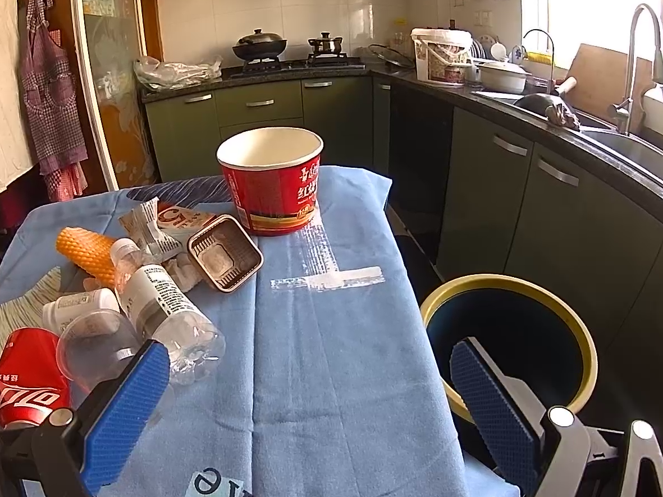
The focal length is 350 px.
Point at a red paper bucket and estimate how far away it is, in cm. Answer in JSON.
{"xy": [273, 179], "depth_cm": 38.8}
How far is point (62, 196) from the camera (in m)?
1.231
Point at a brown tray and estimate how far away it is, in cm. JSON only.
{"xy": [224, 259], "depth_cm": 37.2}
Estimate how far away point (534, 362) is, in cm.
38.5
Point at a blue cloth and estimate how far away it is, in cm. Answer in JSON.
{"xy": [337, 385], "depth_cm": 26.0}
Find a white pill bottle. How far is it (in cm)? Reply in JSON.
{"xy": [82, 309], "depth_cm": 28.6}
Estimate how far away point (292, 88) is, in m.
1.735
